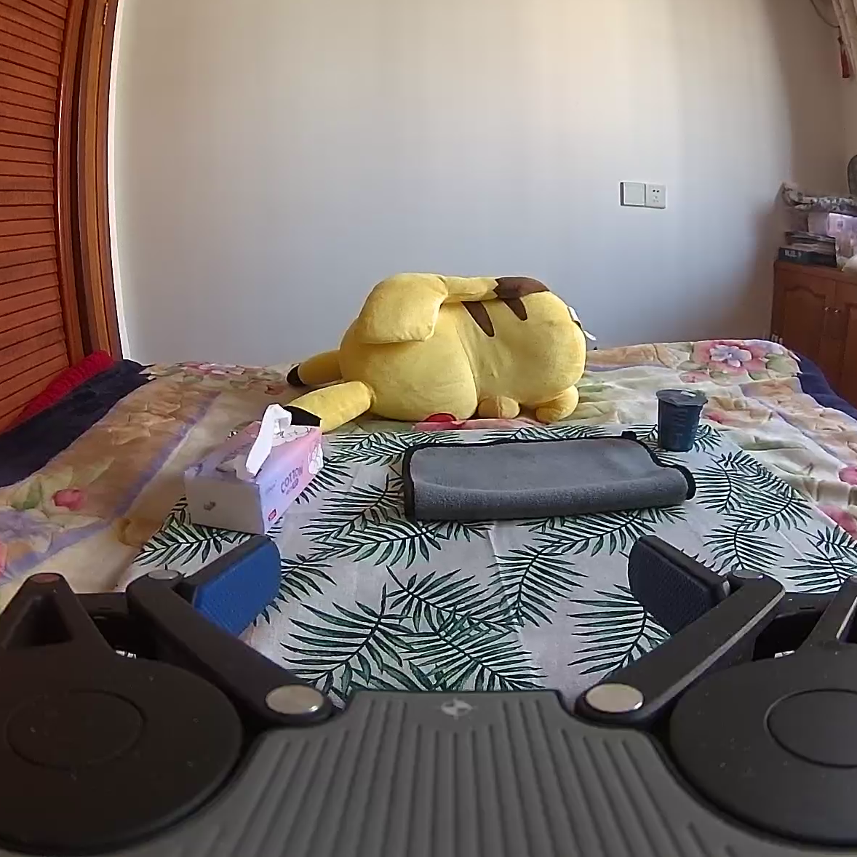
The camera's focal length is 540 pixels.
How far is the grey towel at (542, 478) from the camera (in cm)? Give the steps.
Physical size: about 28.2 cm
Endpoints: (405, 484), (688, 472)
Size in the image = sqrt((688 - 405)^2 + (484 - 472)^2) = 283 px
Depth = focal length * physical size / size in the image = 540 * 28.2 / 283 = 53.8 cm
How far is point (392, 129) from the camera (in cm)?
158.5
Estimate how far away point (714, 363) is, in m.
1.058
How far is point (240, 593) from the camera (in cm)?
11.1
